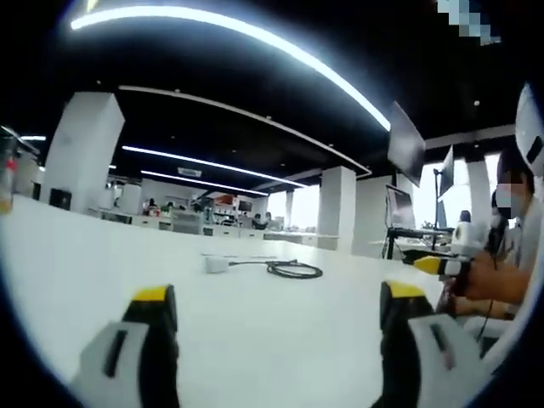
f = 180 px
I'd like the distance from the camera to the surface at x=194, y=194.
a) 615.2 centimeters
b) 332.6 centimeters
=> a) 615.2 centimeters
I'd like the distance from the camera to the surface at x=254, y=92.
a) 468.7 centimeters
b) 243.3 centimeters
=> b) 243.3 centimeters
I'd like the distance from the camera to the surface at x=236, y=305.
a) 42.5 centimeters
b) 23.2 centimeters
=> b) 23.2 centimeters
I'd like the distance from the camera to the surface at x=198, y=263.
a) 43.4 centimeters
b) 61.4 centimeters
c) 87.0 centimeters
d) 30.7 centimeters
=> a) 43.4 centimeters
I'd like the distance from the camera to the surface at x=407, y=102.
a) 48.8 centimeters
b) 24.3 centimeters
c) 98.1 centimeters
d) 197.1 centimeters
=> d) 197.1 centimeters
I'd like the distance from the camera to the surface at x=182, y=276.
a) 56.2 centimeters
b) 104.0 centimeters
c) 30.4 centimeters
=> c) 30.4 centimeters
